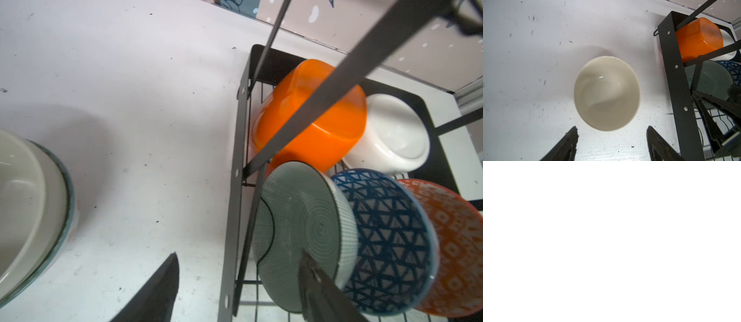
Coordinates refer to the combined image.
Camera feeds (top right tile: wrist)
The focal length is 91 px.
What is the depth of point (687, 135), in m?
0.20
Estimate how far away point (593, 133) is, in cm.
19.6
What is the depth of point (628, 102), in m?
0.18
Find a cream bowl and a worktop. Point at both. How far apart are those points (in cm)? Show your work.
Cream bowl: pixel (607, 93), depth: about 21.3 cm
Worktop: pixel (531, 69), depth: about 19.4 cm
Offset in the image plane: about 16.9 cm
Depth offset = 21.3 - 19.4 = 1.9 cm
Straight-line distance = sqrt(offset in the image plane^2 + depth offset^2) = sqrt(16.9^2 + 1.9^2) = 17.0 cm
